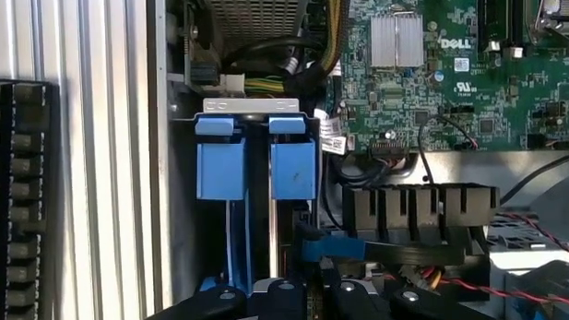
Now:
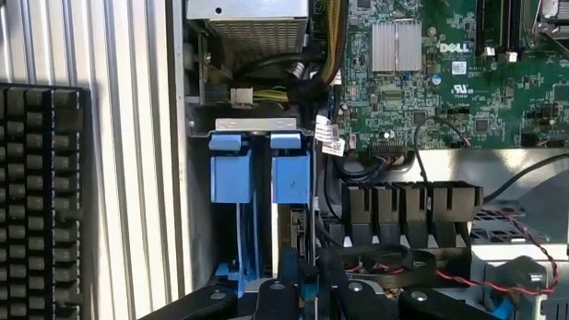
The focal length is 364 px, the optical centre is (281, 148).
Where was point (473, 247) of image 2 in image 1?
[491, 254]
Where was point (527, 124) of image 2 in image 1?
[532, 124]
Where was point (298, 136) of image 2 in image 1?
[301, 119]
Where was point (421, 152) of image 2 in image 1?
[426, 154]
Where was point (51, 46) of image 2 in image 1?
[15, 37]
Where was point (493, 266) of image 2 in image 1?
[515, 275]
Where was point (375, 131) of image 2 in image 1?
[375, 131]
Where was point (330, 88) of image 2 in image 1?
[329, 81]
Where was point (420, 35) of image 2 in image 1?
[420, 29]
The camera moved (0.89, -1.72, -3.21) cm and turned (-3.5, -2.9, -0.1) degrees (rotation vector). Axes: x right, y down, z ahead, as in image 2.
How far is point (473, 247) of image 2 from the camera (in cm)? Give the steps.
Match in image 1: (491, 254)
Lens distortion: small
Without the rotation = (491, 254) rotated by (3.5, 2.9, 0.1) degrees = (512, 234)
Shift in x = 512 − 473 = 39 px
Pixels from centre = 512 − 281 = 231 px
Depth = (focal length × move right − pixels from centre × move ahead) / shift = (364 × 0.89 − 231 × (-3.21)) / 39 = (323.96 − (-741.51)) / 39 = 1065.47 / 39 = 27.3 cm
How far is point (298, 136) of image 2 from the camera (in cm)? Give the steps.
Match in image 1: (301, 119)
Lens distortion: small
Without the rotation = (301, 119) rotated by (3.5, 2.9, 0.1) degrees = (320, 96)
Shift in y = 96 − 136 = -40 px
Pixels from centre = 96 − 148 = -52 px
Depth = (focal length × move down − pixels from centre × move ahead) / shift = (364 × (-1.72) − (-52) × (-3.21)) / (-40) = (-626.08 − 166.92) / (-40) = -793 / (-40) = 19.8 cm
